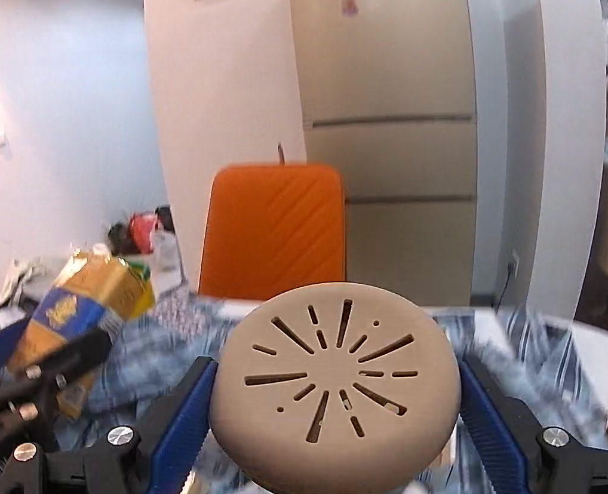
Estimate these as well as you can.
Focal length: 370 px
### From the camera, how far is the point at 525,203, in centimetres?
118.5 centimetres

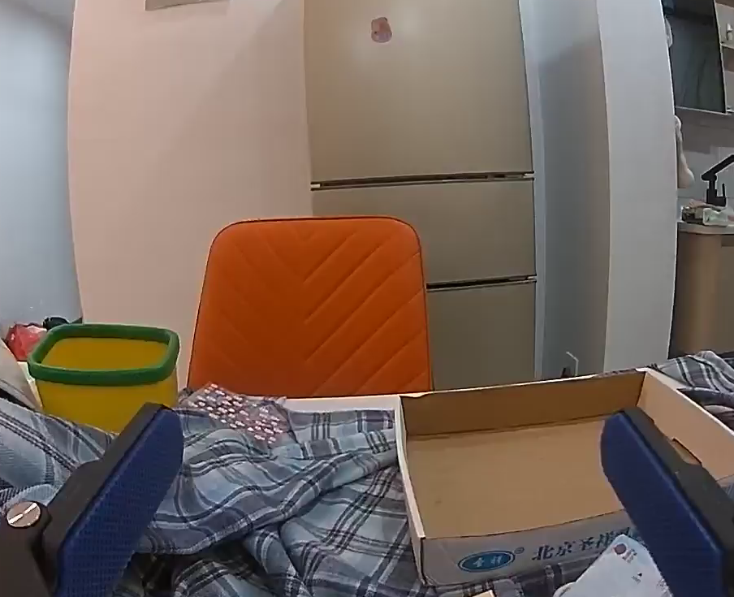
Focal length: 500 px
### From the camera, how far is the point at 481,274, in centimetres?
113.3 centimetres

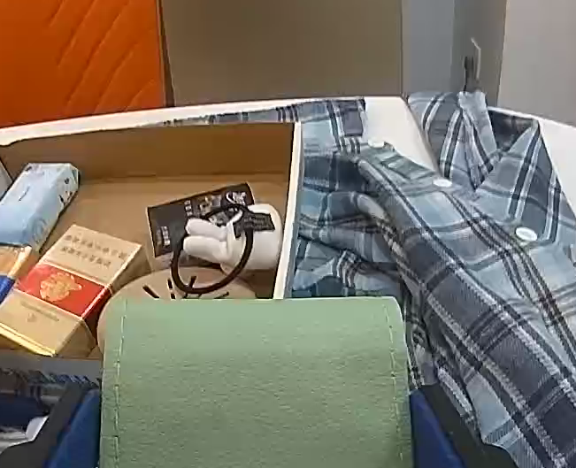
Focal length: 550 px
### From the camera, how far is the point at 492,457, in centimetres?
8.5 centimetres

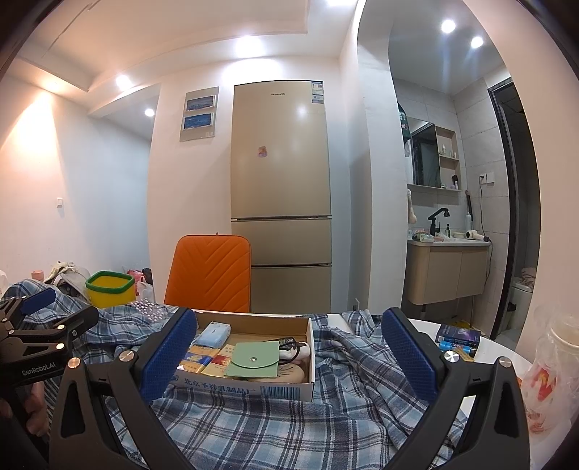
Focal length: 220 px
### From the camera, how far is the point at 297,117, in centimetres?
105.2 centimetres

